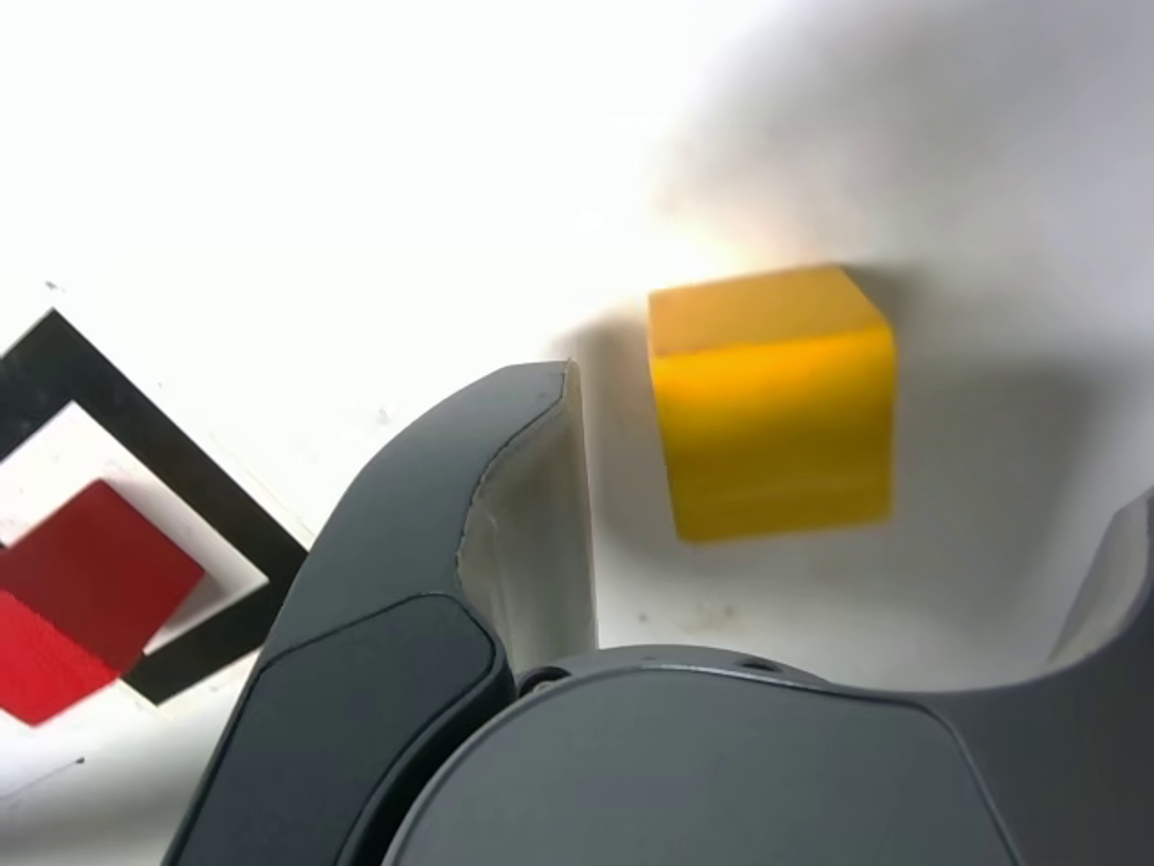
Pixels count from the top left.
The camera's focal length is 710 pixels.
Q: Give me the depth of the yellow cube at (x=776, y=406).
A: 12.3 centimetres
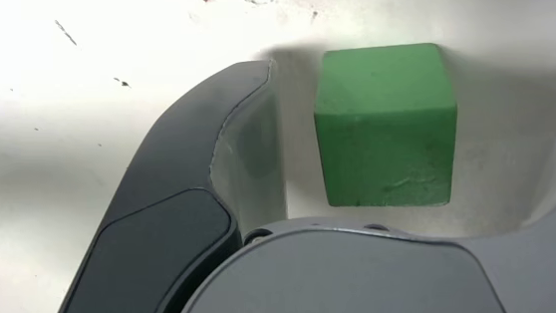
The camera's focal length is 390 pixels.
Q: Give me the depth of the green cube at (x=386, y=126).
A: 11.0 centimetres
